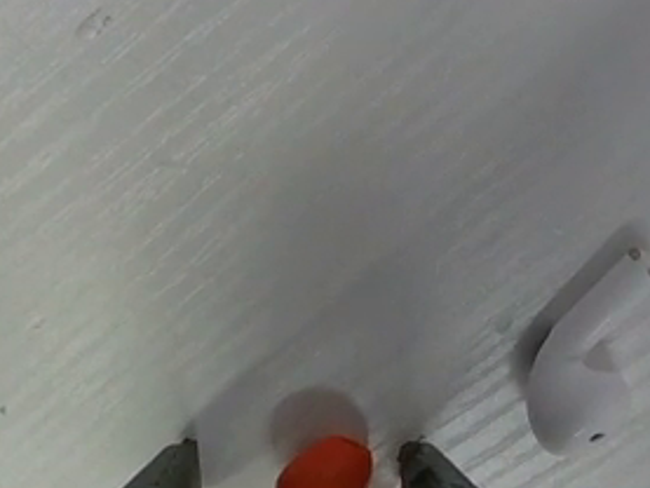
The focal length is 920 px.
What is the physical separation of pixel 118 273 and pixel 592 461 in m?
0.082

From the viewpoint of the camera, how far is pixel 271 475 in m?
0.149

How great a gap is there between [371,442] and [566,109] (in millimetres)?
59

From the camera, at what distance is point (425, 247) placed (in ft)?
0.440

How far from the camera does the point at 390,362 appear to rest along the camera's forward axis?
0.141 m

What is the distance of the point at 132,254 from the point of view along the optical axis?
0.134m

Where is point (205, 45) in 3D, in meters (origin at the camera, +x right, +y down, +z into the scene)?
(-0.016, -0.025, 0.123)

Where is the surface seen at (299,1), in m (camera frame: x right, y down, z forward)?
(-0.003, -0.031, 0.121)

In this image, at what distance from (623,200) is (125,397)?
80 millimetres

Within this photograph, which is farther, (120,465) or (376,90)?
(120,465)

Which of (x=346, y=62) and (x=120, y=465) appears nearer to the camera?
(x=346, y=62)

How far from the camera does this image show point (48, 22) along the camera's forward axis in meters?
0.121

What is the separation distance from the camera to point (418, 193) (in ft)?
0.430

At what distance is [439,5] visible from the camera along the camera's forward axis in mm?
122

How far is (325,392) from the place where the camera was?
143 millimetres

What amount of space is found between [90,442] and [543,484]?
0.075m

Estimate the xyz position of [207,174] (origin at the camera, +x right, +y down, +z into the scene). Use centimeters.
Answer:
(-1.6, -0.9, 12.9)

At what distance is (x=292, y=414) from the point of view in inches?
5.67

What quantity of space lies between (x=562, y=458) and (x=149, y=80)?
0.088m

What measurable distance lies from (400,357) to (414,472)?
1.9 centimetres
